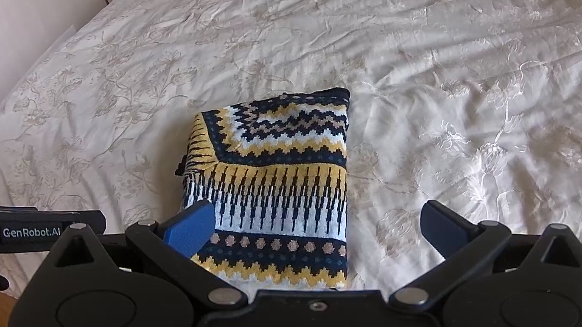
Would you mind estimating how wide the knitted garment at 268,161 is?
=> around 17.6 centimetres
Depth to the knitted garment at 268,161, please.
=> around 36.0 centimetres
